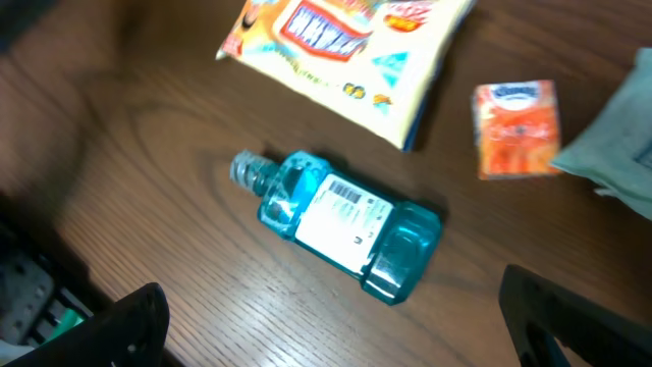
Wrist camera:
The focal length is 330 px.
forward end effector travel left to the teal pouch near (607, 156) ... 0.137 m
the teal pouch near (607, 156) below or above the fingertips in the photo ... above
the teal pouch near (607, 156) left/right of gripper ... right
